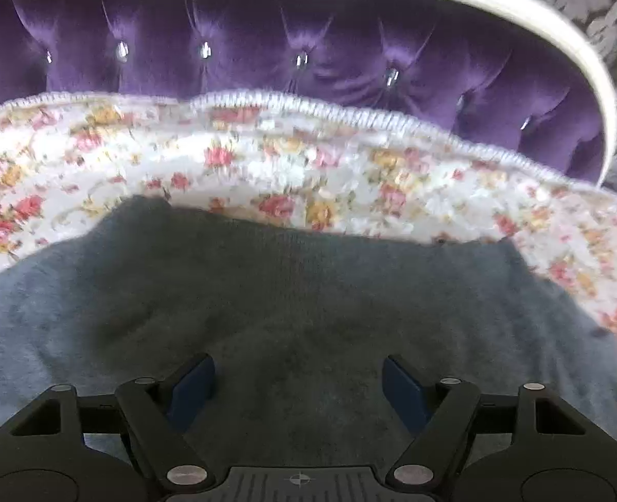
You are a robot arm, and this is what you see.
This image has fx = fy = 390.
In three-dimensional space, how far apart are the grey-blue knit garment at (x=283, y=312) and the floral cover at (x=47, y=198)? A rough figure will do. 19 cm
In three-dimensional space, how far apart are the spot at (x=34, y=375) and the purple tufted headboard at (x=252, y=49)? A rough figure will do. 34 cm
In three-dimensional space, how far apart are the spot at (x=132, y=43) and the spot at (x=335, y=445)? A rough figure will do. 41 cm
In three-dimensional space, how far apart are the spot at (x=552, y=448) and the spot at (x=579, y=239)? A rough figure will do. 36 cm
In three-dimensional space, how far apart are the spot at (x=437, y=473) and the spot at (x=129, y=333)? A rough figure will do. 15 cm
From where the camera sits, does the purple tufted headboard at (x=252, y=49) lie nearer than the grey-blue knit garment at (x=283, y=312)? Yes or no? no
